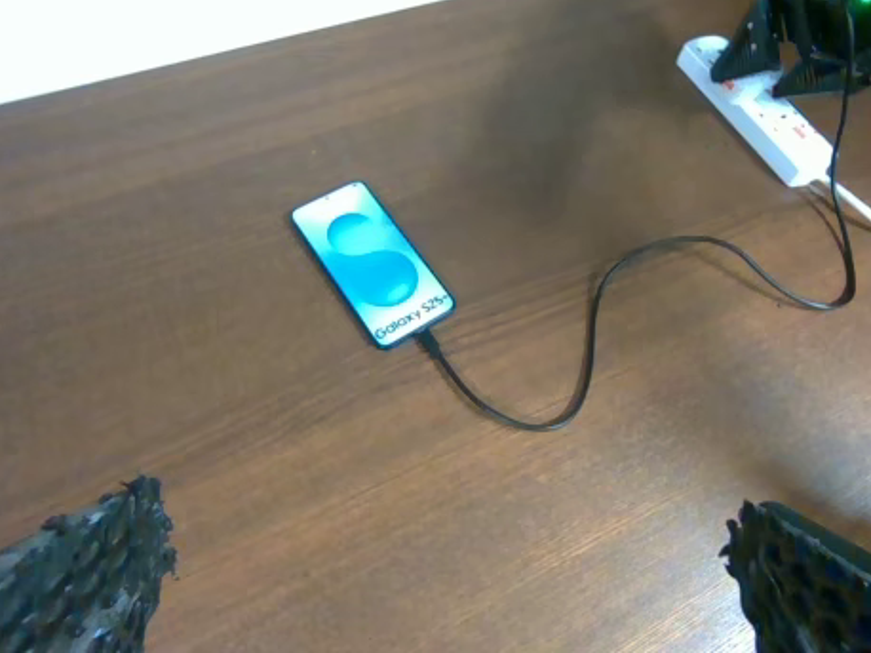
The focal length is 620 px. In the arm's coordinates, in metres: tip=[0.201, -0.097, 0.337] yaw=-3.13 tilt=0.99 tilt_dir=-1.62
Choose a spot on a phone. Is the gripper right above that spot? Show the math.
Phone: at (390, 288)
Going straight down, the gripper lands at: (410, 640)
Offset right in the image ≈ -0.028 m
Offset up in the image ≈ 0.260 m
Image right, in the arm's axes = (cos(yaw), sin(yaw)) = (cos(-3.13), sin(-3.13)) = (-1.000, -0.012)
Image up, in the arm's axes = (-sin(yaw), cos(yaw)) = (0.012, -1.000)
Move = offset right · image right + offset up · image up = -0.028 · (-1.000, -0.012) + 0.260 · (0.012, -1.000) = (0.031, -0.260) m
Goal = tip + move = (0.201, -0.097) + (0.031, -0.260) = (0.232, -0.357) m
Length of the move = √(0.031² + (-0.260)²) = 0.262 m
Lined up (within 0.02 m)? 0.262 ≥ 0.02, so no
